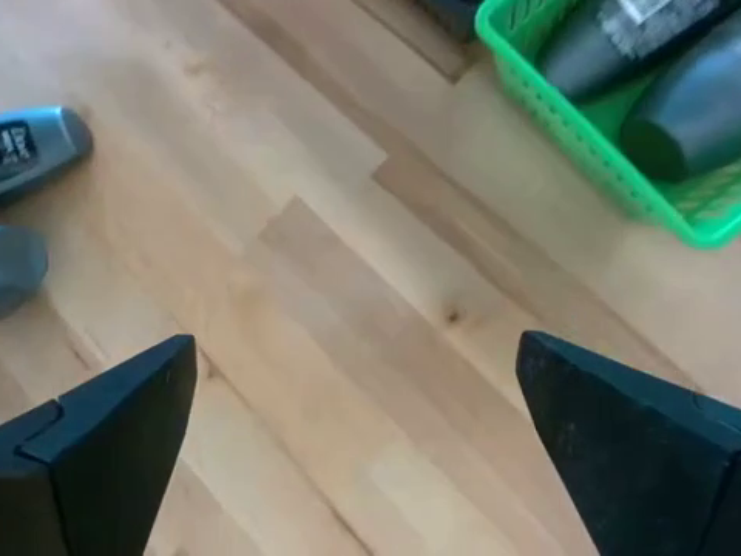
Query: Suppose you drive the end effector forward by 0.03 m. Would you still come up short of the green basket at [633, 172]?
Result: yes
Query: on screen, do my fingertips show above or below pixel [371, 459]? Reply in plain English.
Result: In the photo, the fingertips are above pixel [371, 459].
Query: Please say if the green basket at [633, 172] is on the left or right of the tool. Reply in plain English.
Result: Relative to my fingers, the green basket at [633, 172] is on my right.
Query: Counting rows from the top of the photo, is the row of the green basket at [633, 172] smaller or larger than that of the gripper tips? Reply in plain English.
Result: The row number is smaller for the green basket at [633, 172].
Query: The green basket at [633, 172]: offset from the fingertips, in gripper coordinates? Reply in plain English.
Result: Using the gripper's own axes, the move from the fingertips to the green basket at [633, 172] is 0.091 m right, 0.030 m up and 0.069 m forward.
